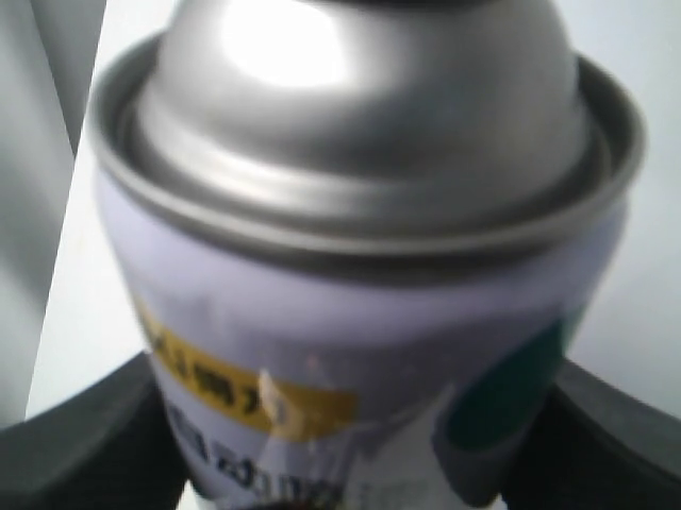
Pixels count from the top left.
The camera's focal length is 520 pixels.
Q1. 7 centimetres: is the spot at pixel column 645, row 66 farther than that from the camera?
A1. Yes

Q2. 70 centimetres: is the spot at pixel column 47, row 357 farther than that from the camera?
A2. No

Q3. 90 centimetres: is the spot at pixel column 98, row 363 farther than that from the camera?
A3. No

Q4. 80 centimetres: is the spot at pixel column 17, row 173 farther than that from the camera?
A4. No

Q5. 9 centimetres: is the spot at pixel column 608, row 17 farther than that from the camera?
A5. Yes

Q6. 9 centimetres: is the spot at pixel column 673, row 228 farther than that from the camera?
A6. Yes

